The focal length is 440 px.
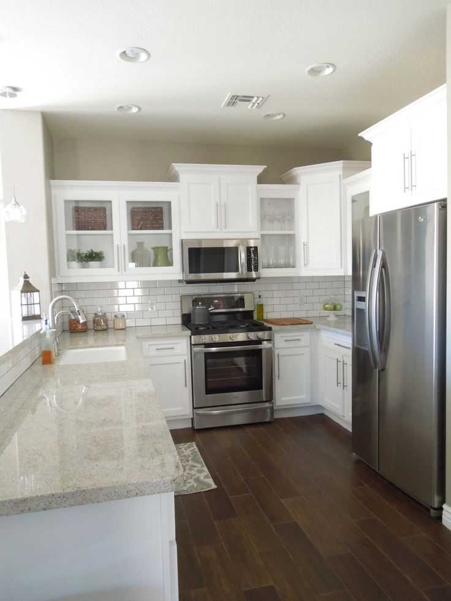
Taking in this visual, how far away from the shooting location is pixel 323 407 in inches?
170

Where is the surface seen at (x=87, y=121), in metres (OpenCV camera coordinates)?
(-1.17, -1.51, 3.68)

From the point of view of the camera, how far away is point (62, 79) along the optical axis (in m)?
2.87

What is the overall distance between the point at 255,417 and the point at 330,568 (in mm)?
2012

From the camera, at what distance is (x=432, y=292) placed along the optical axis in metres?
2.35

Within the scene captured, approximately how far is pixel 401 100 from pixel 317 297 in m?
2.06

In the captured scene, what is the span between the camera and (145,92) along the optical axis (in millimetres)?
3104

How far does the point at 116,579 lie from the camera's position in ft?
3.85

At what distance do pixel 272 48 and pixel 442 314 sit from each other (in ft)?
5.90

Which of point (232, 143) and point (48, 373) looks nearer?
point (48, 373)

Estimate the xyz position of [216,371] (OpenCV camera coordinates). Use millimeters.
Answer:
(-80, 642, 3936)

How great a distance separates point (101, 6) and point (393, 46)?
1.66 m

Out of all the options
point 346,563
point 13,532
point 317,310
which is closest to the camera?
point 13,532

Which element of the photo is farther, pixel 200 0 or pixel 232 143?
pixel 232 143

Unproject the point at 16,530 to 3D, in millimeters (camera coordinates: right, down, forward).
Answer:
(-529, 583, 1102)

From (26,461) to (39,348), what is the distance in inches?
67.7

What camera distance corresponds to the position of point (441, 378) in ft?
7.75

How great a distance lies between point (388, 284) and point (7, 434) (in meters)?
2.18

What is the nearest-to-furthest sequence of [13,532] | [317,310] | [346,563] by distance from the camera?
[13,532]
[346,563]
[317,310]

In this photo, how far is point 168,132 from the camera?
13.2ft

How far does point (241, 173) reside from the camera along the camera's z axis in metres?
4.08

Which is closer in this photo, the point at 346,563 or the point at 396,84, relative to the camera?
the point at 346,563

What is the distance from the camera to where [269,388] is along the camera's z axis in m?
4.04
